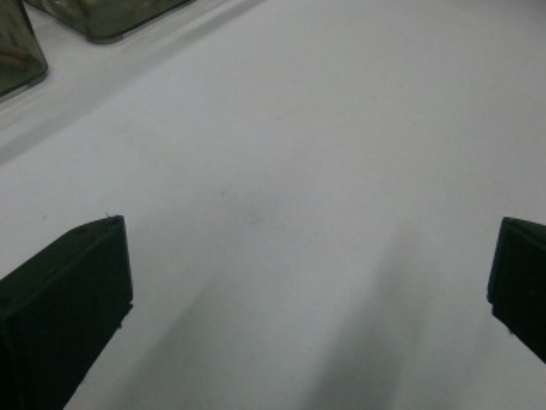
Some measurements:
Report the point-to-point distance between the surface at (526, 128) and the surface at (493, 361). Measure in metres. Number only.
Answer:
0.132
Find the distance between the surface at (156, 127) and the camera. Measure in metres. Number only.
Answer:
0.160
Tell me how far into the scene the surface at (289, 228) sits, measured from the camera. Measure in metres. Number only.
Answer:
0.138
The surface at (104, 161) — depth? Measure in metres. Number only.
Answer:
0.147
